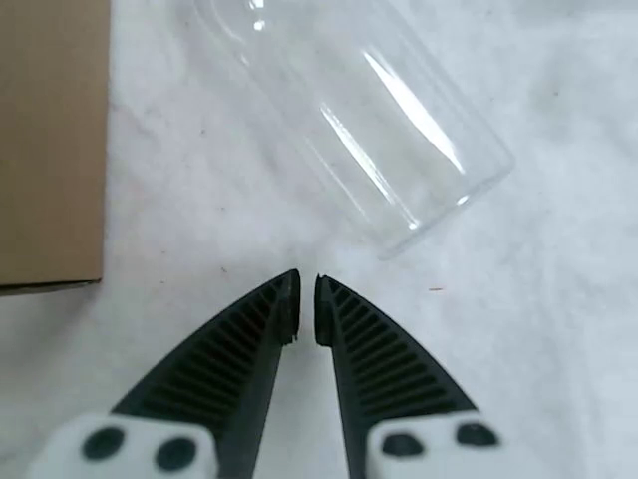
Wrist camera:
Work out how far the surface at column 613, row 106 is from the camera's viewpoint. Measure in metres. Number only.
0.155
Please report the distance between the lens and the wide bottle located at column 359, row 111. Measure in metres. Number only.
0.161
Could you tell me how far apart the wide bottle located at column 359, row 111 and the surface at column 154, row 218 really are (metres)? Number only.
0.083
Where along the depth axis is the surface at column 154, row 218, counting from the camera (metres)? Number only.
0.165
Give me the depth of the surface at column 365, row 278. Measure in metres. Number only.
0.160
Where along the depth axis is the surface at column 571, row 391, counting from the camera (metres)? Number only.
0.157
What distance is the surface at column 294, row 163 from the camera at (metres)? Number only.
0.162
